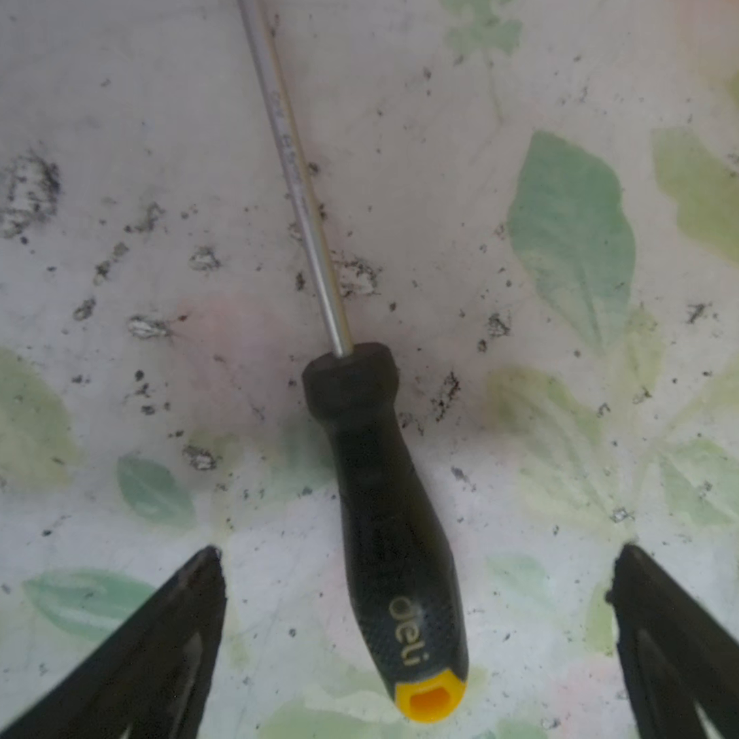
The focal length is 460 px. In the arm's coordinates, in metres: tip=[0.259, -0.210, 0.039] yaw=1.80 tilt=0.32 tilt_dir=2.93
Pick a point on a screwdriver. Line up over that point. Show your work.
Screwdriver: at (404, 590)
Going straight down, the gripper lands at: (414, 542)
Error right in the picture ≈ -0.002 m
Error up in the picture ≈ -0.011 m
Picture right, in the arm's axes = (cos(yaw), sin(yaw)) = (cos(1.80), sin(1.80)) = (-0.227, 0.974)
Picture up, in the arm's axes = (-sin(yaw), cos(yaw)) = (-0.974, -0.227)
Move = error right * picture right + error up * picture up = -0.002 * (-0.227, 0.974) + (-0.011) * (-0.974, -0.227) = (0.011, 0.001) m
Goal = tip + move = (0.259, -0.210) + (0.011, 0.001) = (0.270, -0.209) m
Distance to move = sqrt(0.011^2 + 0.001^2) = 0.011 m
Already lined up (within 0.02 m)? 0.011 < 0.02, so yes
